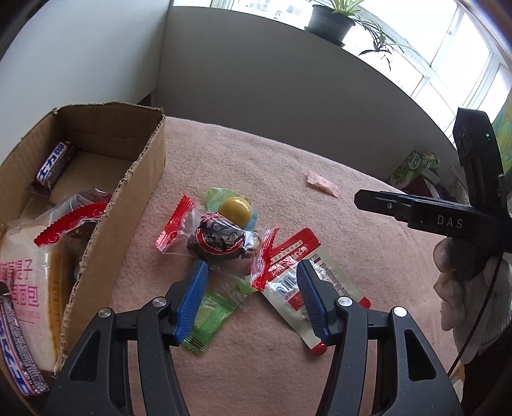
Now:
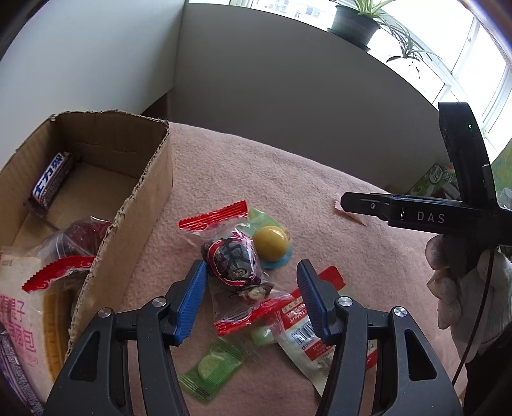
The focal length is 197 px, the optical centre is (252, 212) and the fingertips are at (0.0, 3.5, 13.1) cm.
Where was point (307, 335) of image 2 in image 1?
[288, 286]
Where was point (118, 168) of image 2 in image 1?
[115, 153]
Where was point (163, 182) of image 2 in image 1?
[158, 160]
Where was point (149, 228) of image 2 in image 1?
[147, 198]
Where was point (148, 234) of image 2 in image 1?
[145, 203]
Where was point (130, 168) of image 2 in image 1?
[127, 153]
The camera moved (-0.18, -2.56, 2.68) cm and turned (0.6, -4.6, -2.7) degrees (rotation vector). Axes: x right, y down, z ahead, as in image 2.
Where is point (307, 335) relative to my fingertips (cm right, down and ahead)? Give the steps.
Match in image 1: (288, 286)
Lens distortion: too large to triangulate
Depth by eye ~ 11.6 cm
Right of the camera ~ 3.9 cm
Down from the camera ~ 8.7 cm
From the fingertips = (right, down, depth) - fingertips = (3.9, 8.7, 11.6) - (0.0, 3.5, 13.1) = (3.9, 5.2, -1.5) cm
Between the fingers? no
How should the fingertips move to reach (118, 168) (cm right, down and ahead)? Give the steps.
Match in image 1: (115, 153)
Lens distortion: too large to triangulate
Depth by eye ~ 15.1 cm
Right of the camera ~ -12.6 cm
Down from the camera ~ -4.1 cm
From the fingertips = (right, down, depth) - fingertips = (-12.6, -4.1, 15.1) - (0.0, 3.5, 13.1) = (-12.6, -7.6, 2.0) cm
Between the fingers? no
